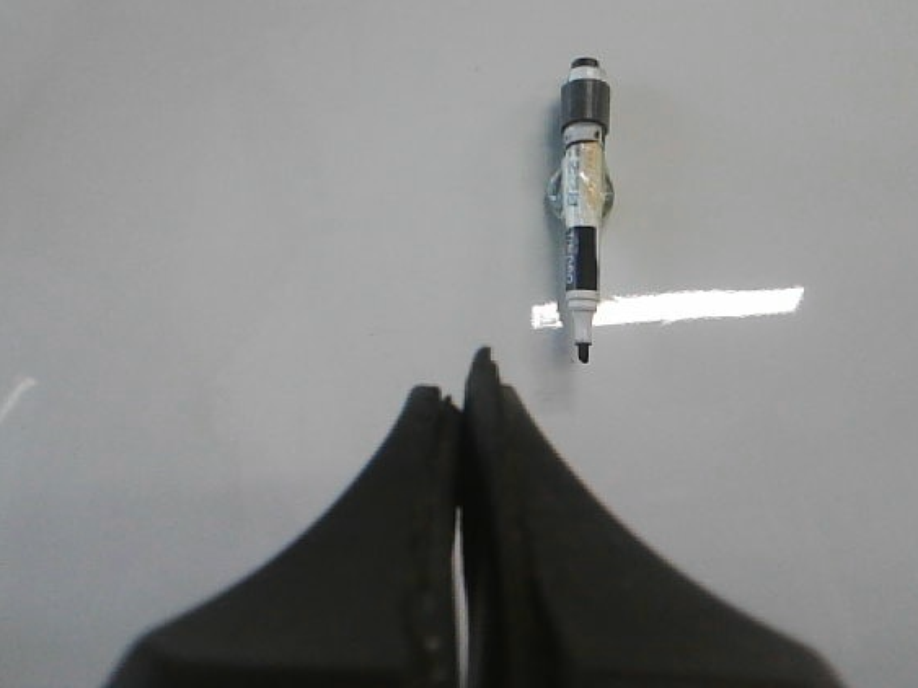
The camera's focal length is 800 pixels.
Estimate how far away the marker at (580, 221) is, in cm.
35.8
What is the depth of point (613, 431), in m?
0.357
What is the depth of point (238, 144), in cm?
37.9
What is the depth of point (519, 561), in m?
0.076
